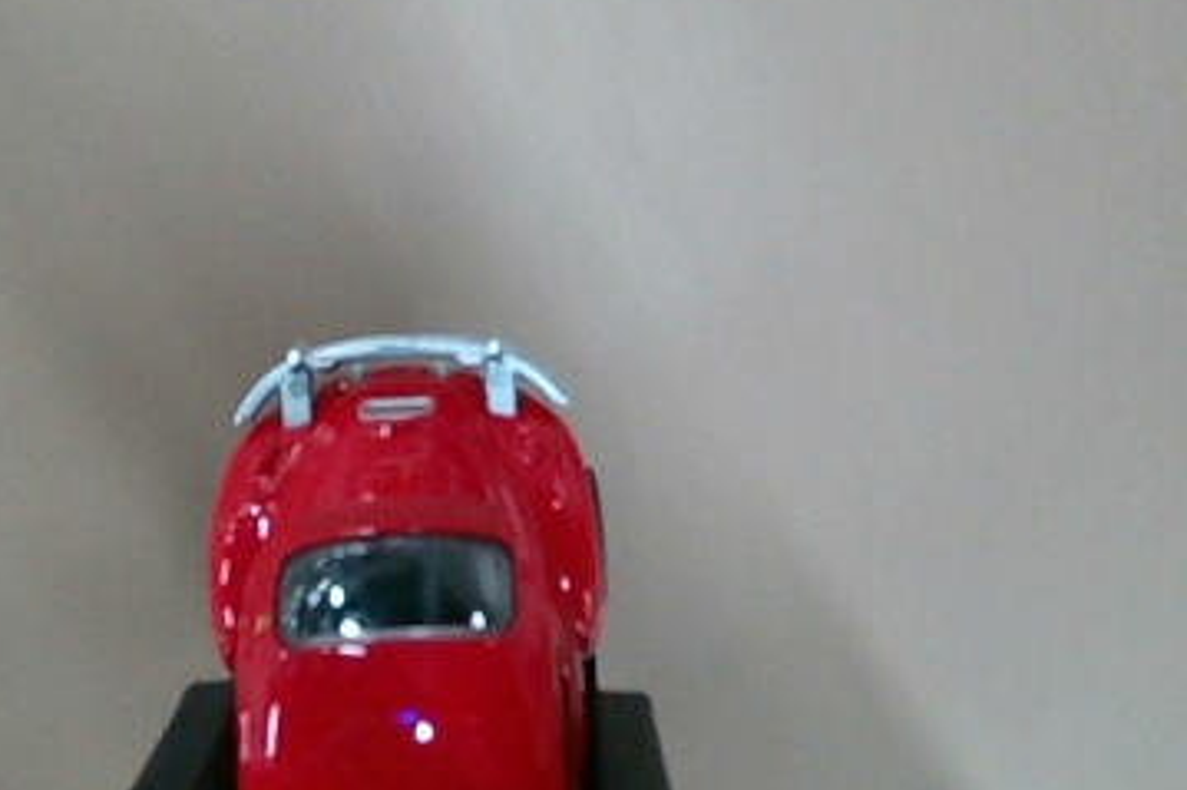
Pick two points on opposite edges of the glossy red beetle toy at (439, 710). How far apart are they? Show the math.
True size ≈ 3.8 cm
Edge pixels: (239, 710), (583, 710)
Size in the image = 583 − 239 = 344 px
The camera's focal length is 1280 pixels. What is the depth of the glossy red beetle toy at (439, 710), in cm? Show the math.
Depth = focal length × true size ÷ size in the image = 1280 × 3.8 ÷ 344 = 14.1 cm
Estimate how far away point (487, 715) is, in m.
0.134
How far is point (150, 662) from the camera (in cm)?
32.5
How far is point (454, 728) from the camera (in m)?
0.133
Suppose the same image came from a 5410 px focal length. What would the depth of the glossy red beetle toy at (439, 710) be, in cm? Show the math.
Depth = focal length × true size ÷ size in the image = 5410 × 3.8 ÷ 344 = 59.8 cm
